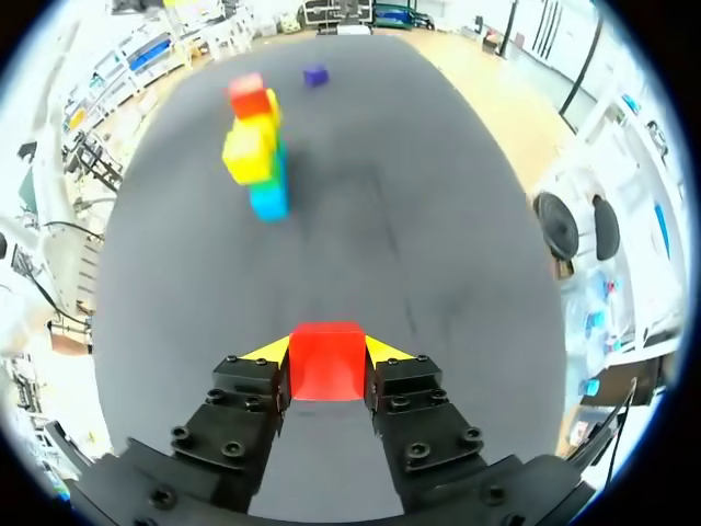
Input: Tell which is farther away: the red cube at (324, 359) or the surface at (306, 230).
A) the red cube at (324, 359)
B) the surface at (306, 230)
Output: B)
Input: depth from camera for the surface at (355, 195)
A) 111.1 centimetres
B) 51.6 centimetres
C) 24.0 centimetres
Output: C)
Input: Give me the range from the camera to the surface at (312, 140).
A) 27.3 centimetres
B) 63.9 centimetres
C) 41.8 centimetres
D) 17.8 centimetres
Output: A)
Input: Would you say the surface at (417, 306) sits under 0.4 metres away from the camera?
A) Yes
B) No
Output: A)
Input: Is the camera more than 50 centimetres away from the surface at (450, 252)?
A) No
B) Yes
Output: A)
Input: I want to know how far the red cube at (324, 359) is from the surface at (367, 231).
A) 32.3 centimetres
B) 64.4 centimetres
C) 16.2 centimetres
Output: C)
